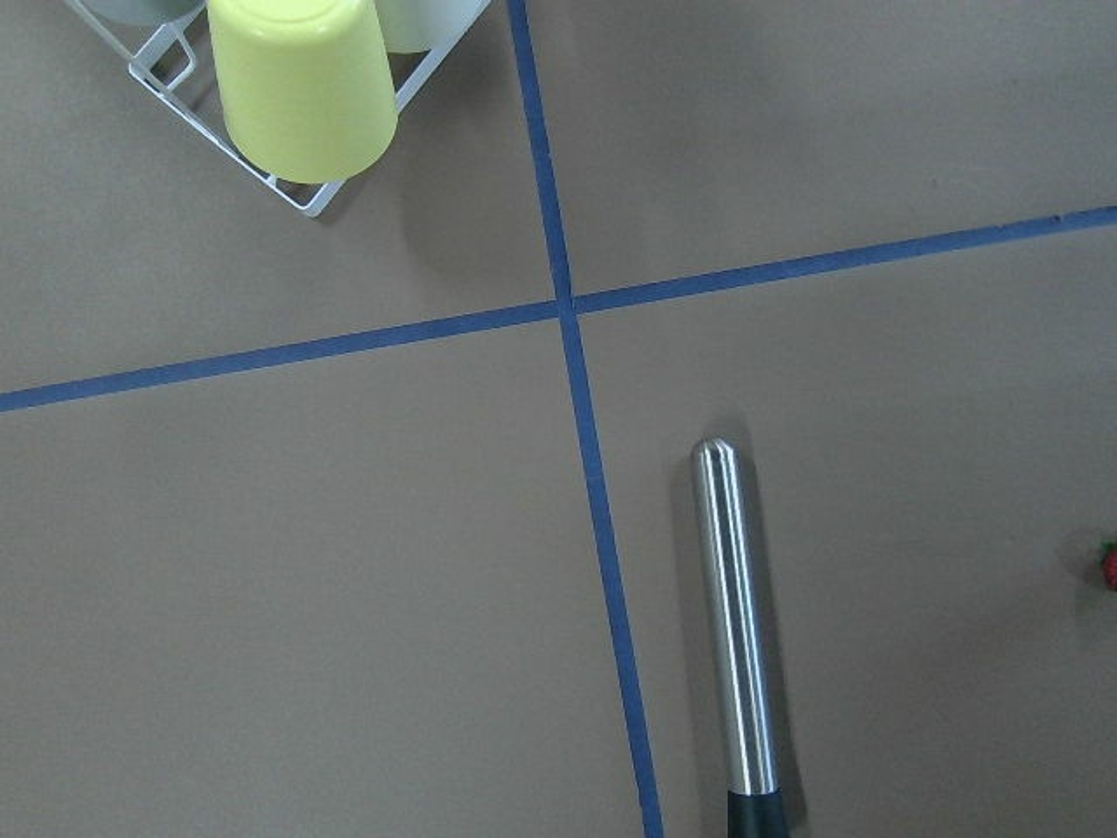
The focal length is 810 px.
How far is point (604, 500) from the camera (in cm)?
42.5
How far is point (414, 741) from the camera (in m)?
0.42
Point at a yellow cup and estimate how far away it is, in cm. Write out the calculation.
Location: (304, 77)
Edge pixels: (220, 97), (390, 76)
Size in pixels = sqrt((390 - 220)^2 + (97 - 76)^2) = 171 px
True size: about 6.9 cm
Distance = focal length * true size / size in pixels = 810 * 6.9 / 171 = 32.7 cm
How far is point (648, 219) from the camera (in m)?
0.43
